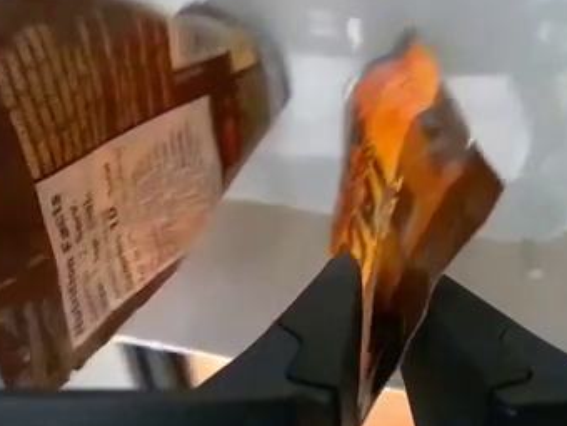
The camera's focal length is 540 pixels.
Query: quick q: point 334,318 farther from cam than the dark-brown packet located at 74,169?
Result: No.
